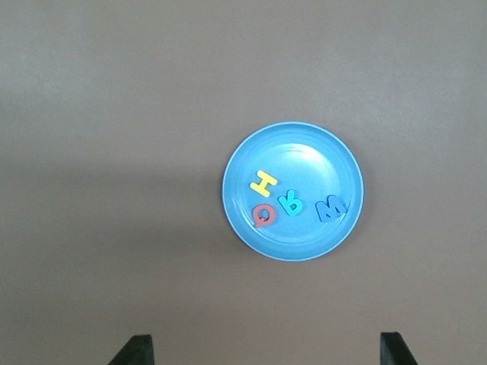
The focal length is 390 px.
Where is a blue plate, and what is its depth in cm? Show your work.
Position in the image: (292, 181)
Edges: (223, 191), (363, 191)
Size in pixels = 363 - 223 = 140 px
Physical size: about 19.8 cm
Distance = focal length * physical size / size in pixels = 390 * 19.8 / 140 = 55.2 cm
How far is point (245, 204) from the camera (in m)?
0.562
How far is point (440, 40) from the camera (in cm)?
52.7
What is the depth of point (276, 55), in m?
0.535
